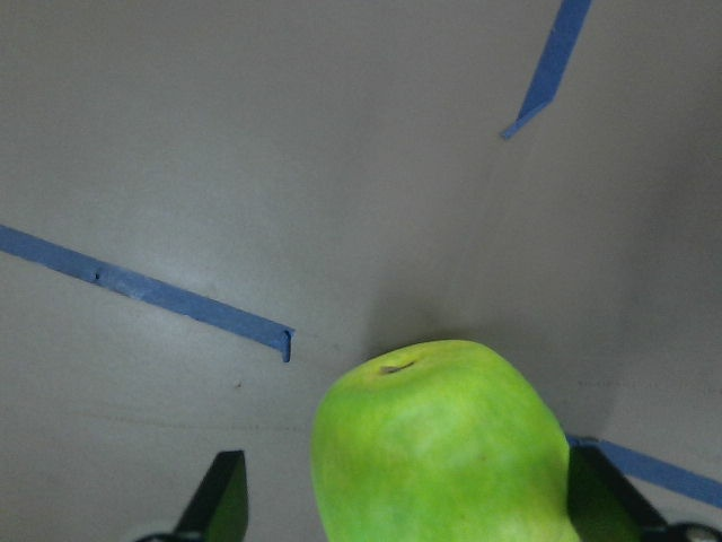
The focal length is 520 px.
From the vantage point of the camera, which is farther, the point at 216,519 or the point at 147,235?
the point at 147,235

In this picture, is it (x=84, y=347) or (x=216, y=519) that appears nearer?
(x=216, y=519)

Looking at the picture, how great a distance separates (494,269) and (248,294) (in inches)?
3.74

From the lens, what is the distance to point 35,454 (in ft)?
0.713

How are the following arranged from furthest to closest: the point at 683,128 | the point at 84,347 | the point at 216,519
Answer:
1. the point at 84,347
2. the point at 683,128
3. the point at 216,519

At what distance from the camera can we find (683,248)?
193 millimetres

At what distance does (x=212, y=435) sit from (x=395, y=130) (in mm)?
140

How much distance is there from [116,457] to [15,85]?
0.153m

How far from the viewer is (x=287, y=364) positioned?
20.7cm

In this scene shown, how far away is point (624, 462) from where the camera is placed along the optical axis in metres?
0.203

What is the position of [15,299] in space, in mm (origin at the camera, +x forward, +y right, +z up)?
(211, -140, -12)

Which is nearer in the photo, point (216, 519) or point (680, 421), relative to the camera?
point (216, 519)

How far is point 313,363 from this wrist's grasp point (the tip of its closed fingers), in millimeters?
60

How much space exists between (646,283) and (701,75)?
77 millimetres

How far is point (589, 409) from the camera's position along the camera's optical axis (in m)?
0.202

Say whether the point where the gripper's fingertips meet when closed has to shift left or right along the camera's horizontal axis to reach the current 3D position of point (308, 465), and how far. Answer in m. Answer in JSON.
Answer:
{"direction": "left", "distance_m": 0.034}

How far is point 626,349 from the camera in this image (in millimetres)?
199

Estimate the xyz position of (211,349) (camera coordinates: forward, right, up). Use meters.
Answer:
(0.208, -0.060, -0.031)

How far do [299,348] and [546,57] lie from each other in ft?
0.466

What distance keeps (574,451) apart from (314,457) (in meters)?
0.093

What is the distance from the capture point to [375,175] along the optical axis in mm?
197

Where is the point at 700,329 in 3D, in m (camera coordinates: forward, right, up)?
(0.196, 0.126, -0.022)

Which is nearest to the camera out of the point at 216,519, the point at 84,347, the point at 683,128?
the point at 216,519

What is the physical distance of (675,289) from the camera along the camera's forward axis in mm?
195

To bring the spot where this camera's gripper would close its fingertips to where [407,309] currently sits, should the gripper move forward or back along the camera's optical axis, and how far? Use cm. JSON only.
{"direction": "forward", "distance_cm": 4.2}

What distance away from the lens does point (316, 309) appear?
0.669ft

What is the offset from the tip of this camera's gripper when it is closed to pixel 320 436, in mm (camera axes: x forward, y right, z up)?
(26, -27, -1)
